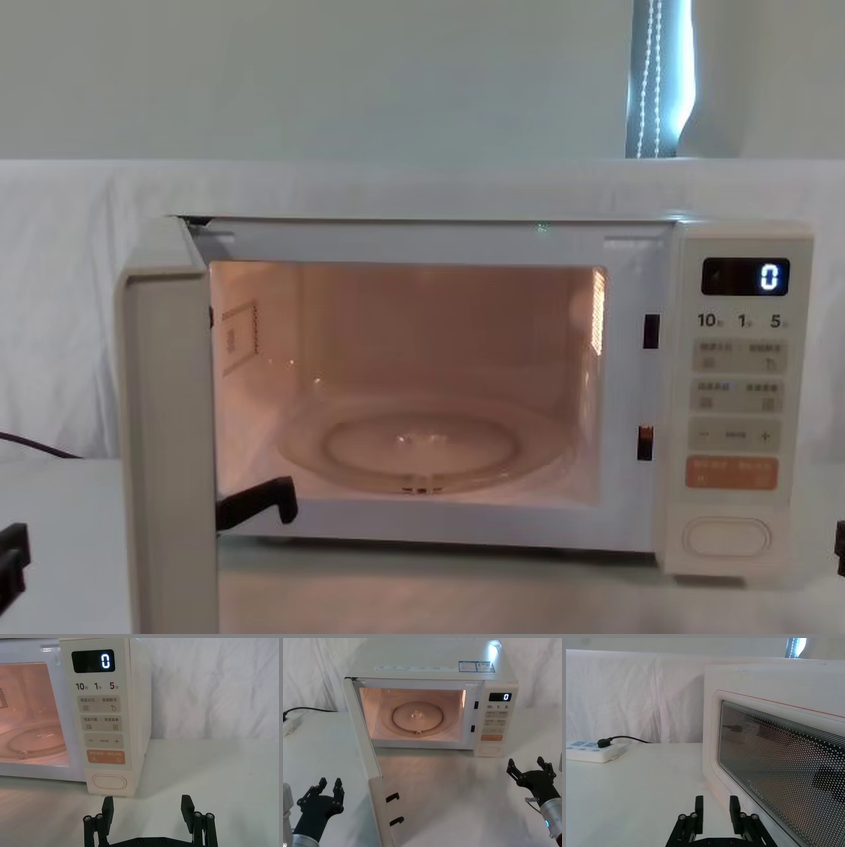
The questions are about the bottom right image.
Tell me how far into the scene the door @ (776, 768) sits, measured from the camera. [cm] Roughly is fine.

approximately 21 cm

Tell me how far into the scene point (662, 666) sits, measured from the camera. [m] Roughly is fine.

approximately 0.59 m

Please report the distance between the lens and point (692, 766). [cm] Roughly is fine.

approximately 47 cm

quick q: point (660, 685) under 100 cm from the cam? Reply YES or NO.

YES

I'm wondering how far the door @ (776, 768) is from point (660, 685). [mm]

approximately 527 mm

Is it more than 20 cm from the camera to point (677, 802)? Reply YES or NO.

YES

